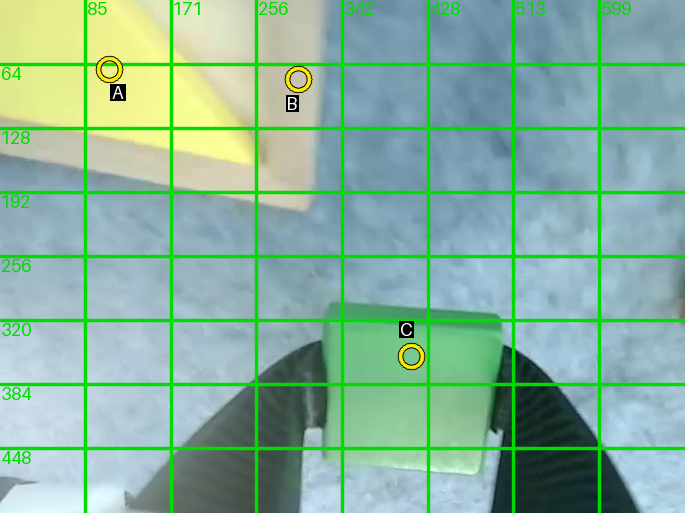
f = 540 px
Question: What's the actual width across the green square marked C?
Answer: approx. 0.039 m

